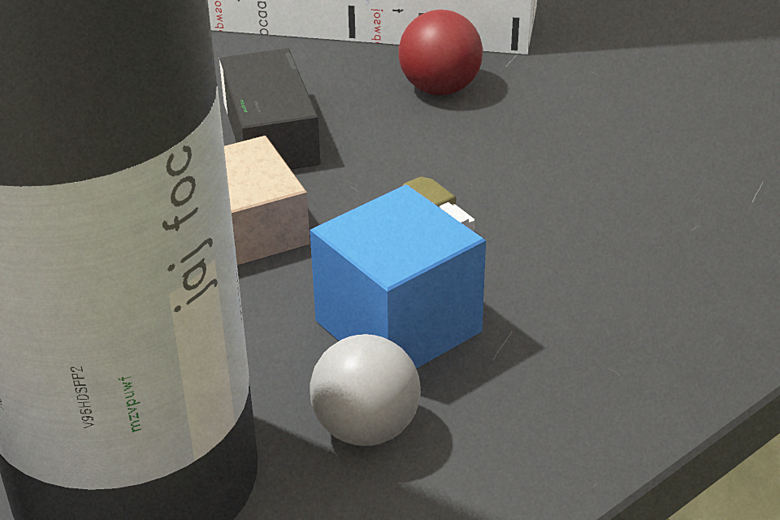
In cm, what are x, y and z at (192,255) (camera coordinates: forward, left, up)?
(36.7, 5.7, 0.1)

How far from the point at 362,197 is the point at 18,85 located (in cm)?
29.0

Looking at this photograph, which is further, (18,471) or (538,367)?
(538,367)

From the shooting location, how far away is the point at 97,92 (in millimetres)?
318

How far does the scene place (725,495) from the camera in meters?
1.291

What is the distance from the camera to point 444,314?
1.617 feet

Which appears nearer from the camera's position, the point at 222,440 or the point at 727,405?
the point at 222,440

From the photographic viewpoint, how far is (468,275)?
19.30 inches

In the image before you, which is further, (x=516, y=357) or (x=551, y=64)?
(x=551, y=64)

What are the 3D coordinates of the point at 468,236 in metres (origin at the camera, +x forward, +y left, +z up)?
(0.487, -0.030, 0.009)

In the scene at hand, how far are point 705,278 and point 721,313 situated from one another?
0.074 feet

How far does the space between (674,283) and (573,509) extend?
0.439ft

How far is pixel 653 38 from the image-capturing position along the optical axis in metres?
0.704

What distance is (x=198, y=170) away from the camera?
0.357m

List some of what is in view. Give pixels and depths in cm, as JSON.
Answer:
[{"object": "box", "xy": [271, 105], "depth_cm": 60.1}, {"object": "ball", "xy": [365, 390], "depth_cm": 44.2}]

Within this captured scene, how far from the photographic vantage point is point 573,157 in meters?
0.614

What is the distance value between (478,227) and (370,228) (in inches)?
3.63

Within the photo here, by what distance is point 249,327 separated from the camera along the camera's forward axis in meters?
0.520
